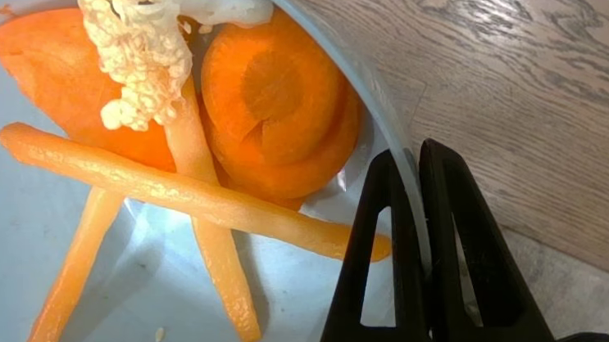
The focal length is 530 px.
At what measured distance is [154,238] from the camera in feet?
0.53

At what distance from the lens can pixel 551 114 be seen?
68.2 centimetres

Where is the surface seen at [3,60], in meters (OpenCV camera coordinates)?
(-0.062, -0.023, 0.118)

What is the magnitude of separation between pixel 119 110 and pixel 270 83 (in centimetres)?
3.2

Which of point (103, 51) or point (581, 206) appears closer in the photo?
point (103, 51)

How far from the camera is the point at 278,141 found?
120 mm

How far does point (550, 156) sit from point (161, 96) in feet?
2.26

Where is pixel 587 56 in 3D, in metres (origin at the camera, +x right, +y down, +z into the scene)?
(0.372, -0.152, 0.653)

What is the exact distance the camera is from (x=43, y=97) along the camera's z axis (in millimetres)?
121

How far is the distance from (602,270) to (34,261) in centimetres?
76.8

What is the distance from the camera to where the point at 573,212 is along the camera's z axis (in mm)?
706

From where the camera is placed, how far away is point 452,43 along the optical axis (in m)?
0.69

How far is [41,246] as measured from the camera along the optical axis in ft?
0.48

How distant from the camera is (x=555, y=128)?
0.69 metres

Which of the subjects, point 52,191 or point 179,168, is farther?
point 52,191

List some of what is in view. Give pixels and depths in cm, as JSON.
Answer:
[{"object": "dish", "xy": [11, 278], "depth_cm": 14.1}, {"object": "scraps", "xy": [192, 121], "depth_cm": 12.2}]

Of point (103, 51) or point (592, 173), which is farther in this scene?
point (592, 173)

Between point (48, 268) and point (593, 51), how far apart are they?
69.6 cm
